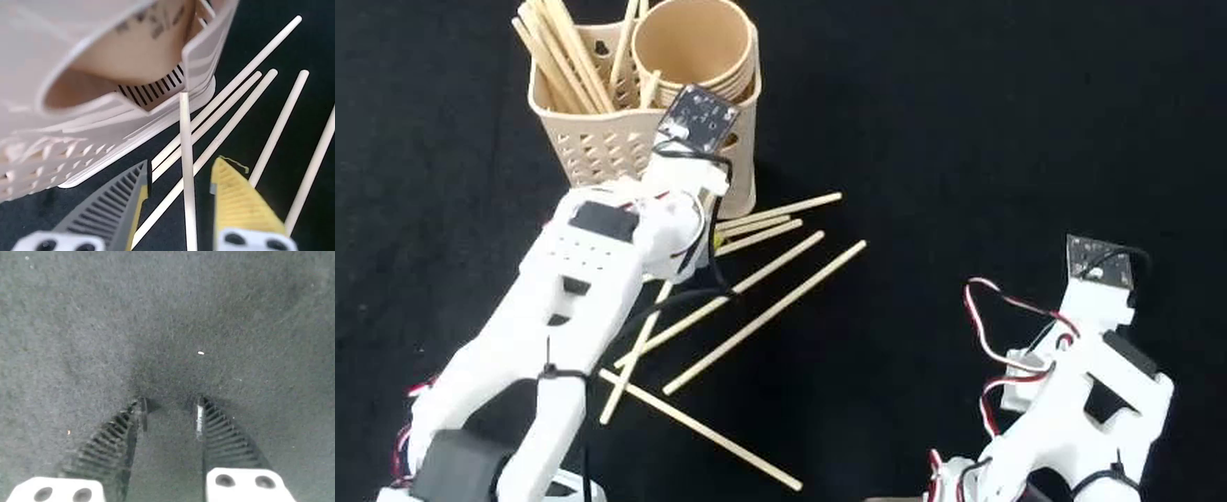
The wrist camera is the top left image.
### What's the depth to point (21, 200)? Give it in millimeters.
About 182 millimeters.

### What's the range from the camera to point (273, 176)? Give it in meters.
Approximately 0.163 meters.

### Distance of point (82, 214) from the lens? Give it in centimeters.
8.6 centimeters or so.

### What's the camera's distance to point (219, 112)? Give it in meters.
Somewhere near 0.168 meters.

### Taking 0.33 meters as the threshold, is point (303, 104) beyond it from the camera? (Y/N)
N

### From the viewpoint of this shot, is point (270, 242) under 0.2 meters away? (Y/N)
Y

